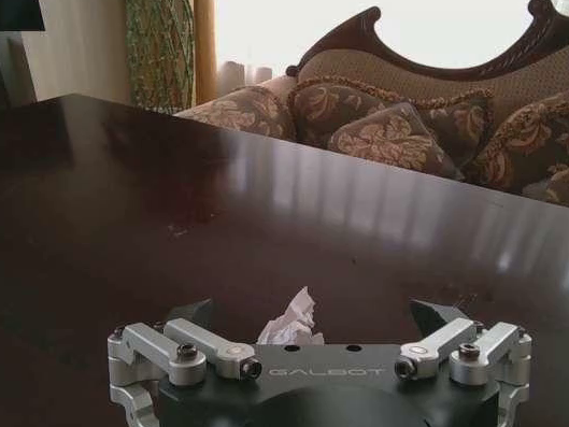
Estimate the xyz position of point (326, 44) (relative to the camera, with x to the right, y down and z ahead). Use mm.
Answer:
(171, -683, 1691)

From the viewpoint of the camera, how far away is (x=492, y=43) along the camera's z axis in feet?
6.333

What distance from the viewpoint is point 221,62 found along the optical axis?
2642 millimetres

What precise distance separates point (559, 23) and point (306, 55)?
90.6 cm

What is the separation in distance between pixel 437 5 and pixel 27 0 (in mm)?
1885

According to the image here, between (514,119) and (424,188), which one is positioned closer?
(424,188)

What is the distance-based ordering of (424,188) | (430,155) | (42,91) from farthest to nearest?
1. (42,91)
2. (430,155)
3. (424,188)

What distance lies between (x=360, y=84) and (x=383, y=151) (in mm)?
353

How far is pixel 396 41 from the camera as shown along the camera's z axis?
2105mm

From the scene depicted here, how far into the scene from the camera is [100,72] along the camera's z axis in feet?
8.548

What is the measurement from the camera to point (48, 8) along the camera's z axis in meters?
2.207

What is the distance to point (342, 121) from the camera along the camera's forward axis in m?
1.481

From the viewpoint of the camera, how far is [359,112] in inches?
57.79

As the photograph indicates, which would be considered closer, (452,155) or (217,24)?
(452,155)

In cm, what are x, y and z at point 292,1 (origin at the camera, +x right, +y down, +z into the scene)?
(4.2, -115.5, 227.5)

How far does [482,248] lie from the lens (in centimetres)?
33.7

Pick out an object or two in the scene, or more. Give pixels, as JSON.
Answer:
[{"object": "small white crumpled paper ball", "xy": [294, 317]}]

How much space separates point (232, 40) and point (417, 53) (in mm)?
1126
